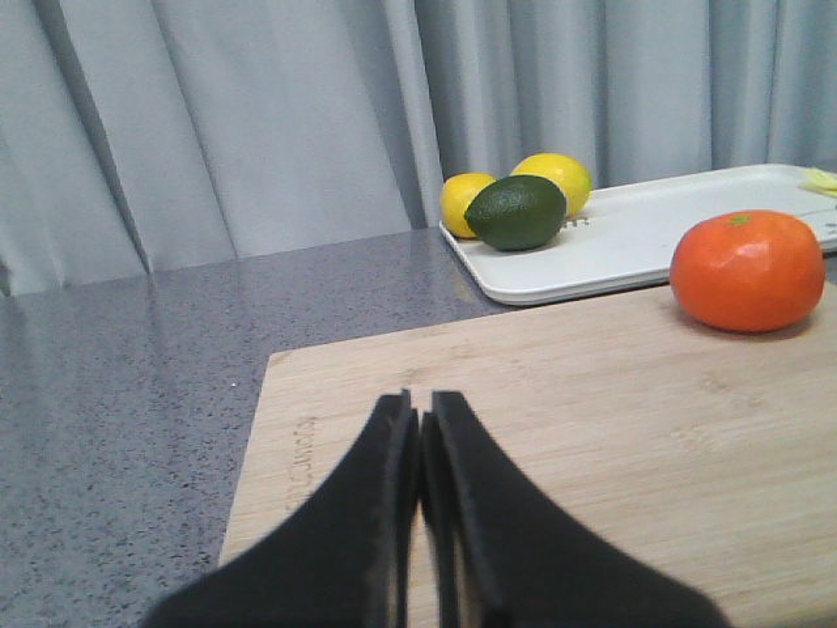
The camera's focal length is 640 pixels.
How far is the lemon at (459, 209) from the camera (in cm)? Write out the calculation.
Real size ≈ 6.0 cm
Edge pixels: (451, 234), (472, 173)
Size in the image = √((472 - 451)² + (234 - 173)²) = 65 px
Depth = focal length × real size / size in the image = 640 × 6.0 / 65 = 59.1 cm
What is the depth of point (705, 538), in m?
0.201
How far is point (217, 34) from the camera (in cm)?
60.8
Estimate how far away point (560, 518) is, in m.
0.076
